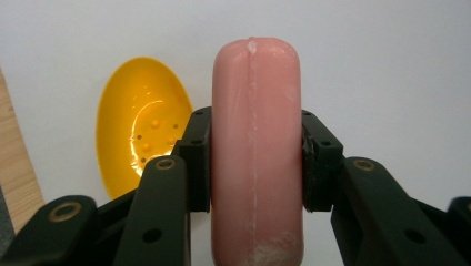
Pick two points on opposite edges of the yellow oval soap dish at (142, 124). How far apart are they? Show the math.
Physical span ≈ 8.1 cm
Edge pixels: (98, 156), (177, 77)
Span in pixels = √((177 - 98)² + (156 - 77)²) = 112 px
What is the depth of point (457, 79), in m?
0.26
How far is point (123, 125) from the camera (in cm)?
19.1
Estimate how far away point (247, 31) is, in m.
0.26
